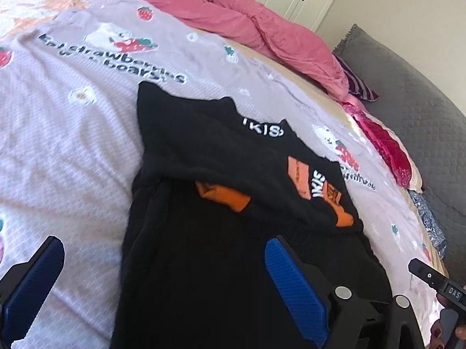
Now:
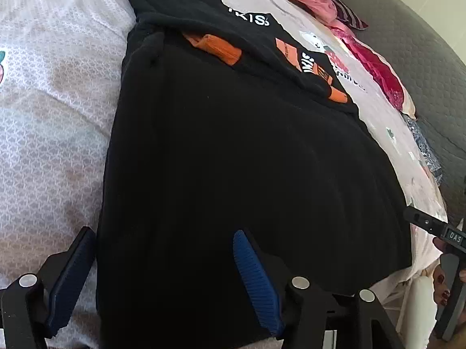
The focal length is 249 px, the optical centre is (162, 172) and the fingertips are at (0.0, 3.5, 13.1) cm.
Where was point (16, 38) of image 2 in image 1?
[15, 189]
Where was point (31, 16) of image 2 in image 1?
[32, 146]
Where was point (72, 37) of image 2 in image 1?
[73, 196]
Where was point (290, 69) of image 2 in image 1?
[298, 208]
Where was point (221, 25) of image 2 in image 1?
[231, 167]
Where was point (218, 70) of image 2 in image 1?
[223, 226]
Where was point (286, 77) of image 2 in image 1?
[293, 218]
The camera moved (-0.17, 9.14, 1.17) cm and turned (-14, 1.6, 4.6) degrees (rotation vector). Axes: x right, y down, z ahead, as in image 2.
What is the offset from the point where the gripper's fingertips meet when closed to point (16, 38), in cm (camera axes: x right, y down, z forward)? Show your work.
In image 1: (15, 189)
Lens distortion: too large to triangulate
Depth by eye ≈ 15.8 cm
Right of the camera ≈ -12.1 cm
Down from the camera ≈ -11.0 cm
Offset = (right, down, depth) − fingertips = (-12.1, -11.0, 15.8) − (0.0, 3.5, 13.1) = (-12.1, -14.5, 2.7) cm
Between the fingers? no
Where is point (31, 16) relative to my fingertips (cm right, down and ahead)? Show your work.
In image 1: (32, 146)
Lens distortion: too large to triangulate
Depth by eye ≈ 18.5 cm
Right of the camera ≈ -13.0 cm
Down from the camera ≈ -15.4 cm
Offset = (right, down, depth) − fingertips = (-13.0, -15.4, 18.5) − (0.0, 3.5, 13.1) = (-13.0, -18.9, 5.4) cm
Between the fingers? no
